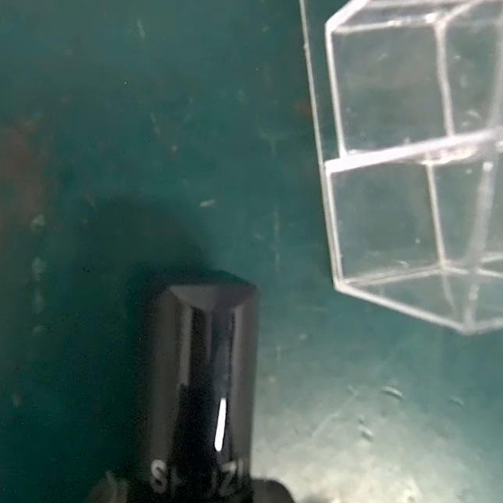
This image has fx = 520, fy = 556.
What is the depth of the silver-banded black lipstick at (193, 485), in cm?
8.3
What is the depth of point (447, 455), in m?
0.107
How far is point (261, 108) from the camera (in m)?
0.098
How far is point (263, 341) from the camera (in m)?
0.099
